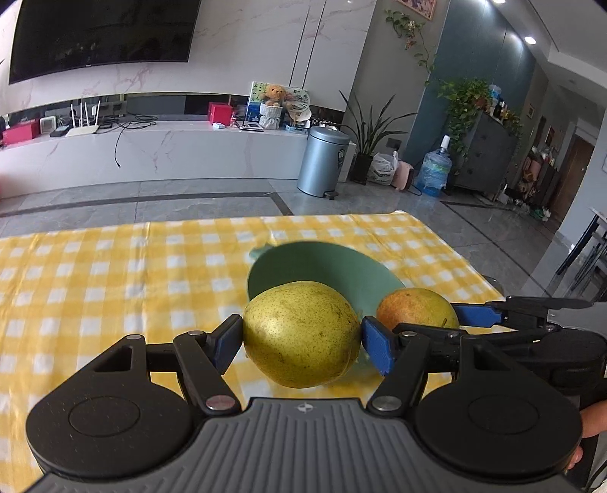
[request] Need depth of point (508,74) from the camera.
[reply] 2.300 m
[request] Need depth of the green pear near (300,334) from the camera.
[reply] 0.124 m
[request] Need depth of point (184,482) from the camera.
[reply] 0.034 m
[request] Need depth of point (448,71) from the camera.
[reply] 2.018 m
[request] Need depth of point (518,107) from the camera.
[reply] 2.712 m
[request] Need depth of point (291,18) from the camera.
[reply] 1.350 m
